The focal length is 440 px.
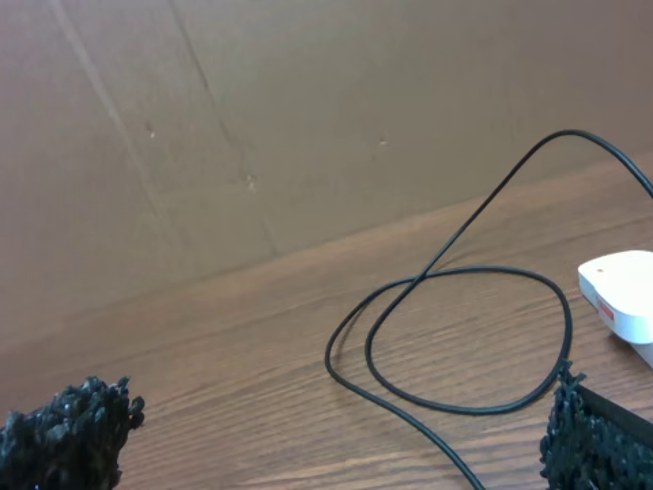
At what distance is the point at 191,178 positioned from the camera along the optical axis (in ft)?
2.068

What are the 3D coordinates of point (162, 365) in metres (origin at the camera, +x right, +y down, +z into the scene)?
(-0.186, 0.137, 0.508)

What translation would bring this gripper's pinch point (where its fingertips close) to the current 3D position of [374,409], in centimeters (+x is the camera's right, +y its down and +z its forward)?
(3.4, 9.1, 24.3)

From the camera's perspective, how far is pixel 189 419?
0.405 m

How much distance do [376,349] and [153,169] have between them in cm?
42.0

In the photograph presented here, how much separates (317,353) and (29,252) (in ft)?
1.769

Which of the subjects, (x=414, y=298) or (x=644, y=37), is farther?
(x=644, y=37)

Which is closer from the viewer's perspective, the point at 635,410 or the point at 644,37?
the point at 635,410

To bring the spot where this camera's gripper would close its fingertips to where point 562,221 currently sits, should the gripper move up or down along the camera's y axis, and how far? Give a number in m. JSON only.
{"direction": "up", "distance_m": 0.061}

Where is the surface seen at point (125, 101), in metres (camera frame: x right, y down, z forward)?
(-0.265, -0.190, 0.590)

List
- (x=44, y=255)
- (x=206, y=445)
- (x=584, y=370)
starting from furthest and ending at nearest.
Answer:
(x=44, y=255)
(x=206, y=445)
(x=584, y=370)

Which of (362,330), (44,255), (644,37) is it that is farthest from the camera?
(44,255)

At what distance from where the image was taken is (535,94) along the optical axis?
0.546m

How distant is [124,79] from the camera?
57.8cm

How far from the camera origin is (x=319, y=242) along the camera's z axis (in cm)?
65.7

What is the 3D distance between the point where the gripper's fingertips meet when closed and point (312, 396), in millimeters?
296

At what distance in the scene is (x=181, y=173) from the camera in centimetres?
62.7

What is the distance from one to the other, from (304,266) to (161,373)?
0.726 feet

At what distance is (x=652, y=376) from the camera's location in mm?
277

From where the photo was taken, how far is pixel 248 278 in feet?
2.083

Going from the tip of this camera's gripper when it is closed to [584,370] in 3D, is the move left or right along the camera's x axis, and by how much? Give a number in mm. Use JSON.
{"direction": "right", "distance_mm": 177}

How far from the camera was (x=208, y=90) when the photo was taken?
57.7 cm

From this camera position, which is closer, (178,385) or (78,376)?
(178,385)

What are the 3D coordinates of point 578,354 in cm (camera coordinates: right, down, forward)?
(18.3, 8.0, 31.3)

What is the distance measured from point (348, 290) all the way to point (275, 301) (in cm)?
9.9

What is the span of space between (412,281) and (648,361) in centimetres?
22.6

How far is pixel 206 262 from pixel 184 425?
0.320 meters
